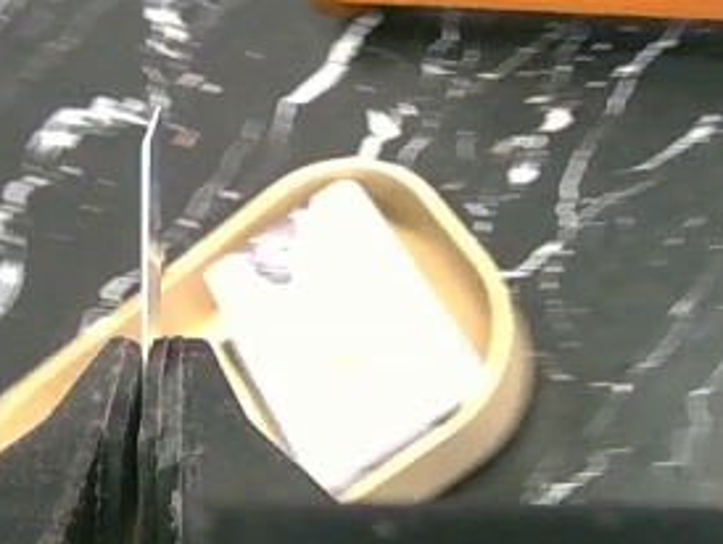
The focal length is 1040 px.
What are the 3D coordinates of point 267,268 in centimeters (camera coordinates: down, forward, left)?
(-0.1, 33.1, 3.0)

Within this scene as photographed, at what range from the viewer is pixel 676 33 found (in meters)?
0.36

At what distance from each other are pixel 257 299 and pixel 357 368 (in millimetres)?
42

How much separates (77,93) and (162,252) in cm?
10.1

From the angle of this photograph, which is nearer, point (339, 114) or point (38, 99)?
point (339, 114)

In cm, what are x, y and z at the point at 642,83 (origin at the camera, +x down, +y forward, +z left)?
(-6.2, 35.6, -9.1)

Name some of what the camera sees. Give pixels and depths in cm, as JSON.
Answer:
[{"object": "holder", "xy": [481, 389], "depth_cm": 29.0}]

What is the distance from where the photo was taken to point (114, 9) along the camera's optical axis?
18.21 inches

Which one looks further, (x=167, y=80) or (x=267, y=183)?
(x=167, y=80)

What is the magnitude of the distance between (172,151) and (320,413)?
15.6 centimetres

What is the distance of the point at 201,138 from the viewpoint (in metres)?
0.41

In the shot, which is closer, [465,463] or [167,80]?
[465,463]

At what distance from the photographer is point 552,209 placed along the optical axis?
0.35 m

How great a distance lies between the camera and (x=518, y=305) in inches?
13.38

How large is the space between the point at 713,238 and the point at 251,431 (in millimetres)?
253

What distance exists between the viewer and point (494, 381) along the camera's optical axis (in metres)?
0.29

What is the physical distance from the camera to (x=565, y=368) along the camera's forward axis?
0.33 metres

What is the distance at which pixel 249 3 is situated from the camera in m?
0.43
